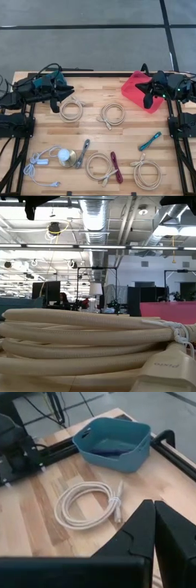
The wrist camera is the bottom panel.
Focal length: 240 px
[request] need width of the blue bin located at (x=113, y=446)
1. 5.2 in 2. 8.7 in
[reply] 2
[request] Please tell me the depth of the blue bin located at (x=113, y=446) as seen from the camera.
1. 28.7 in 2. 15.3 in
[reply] 1
